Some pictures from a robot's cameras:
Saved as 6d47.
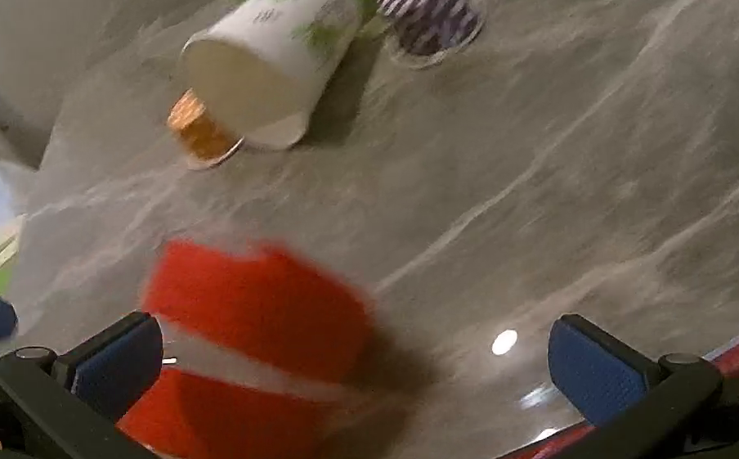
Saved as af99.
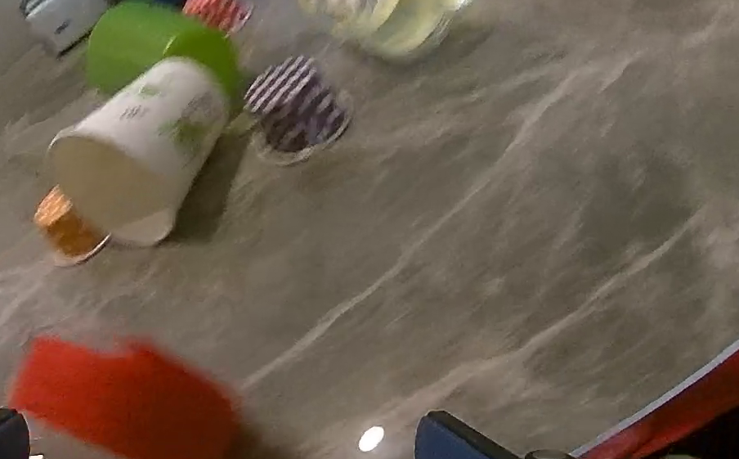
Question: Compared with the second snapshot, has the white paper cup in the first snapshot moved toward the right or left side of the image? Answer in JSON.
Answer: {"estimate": "right"}

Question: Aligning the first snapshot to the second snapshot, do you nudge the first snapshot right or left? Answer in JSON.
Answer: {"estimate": "left"}

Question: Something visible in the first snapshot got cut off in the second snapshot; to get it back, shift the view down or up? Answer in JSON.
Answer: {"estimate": "down"}

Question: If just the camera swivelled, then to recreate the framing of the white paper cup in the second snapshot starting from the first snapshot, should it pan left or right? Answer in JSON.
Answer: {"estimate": "right"}

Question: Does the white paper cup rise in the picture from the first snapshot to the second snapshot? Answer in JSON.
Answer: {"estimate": "no"}

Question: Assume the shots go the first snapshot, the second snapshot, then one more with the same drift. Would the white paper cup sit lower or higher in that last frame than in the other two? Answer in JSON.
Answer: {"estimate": "lower"}

